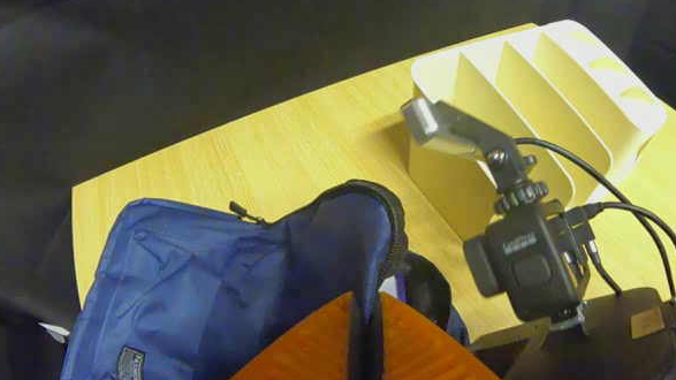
Could you work out the distance between pixel (x=425, y=23) and the white bookshelf at (x=540, y=107), in inches?
Just about 12 inches.
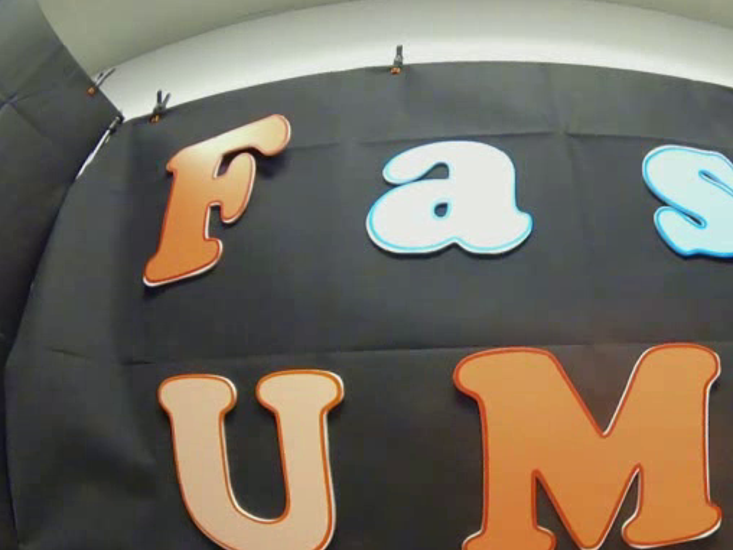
Could you work out the distance between pixel (x=178, y=178) and pixel (x=549, y=461), in inches?
Just about 34 inches.
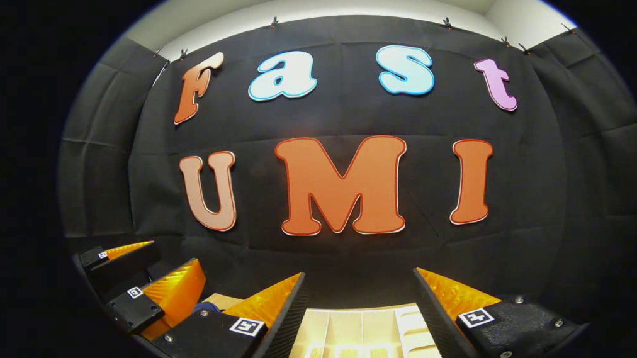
Could you work out the distance between pixel (x=431, y=73) and pixel (x=264, y=271), in inches?
Just about 36 inches.
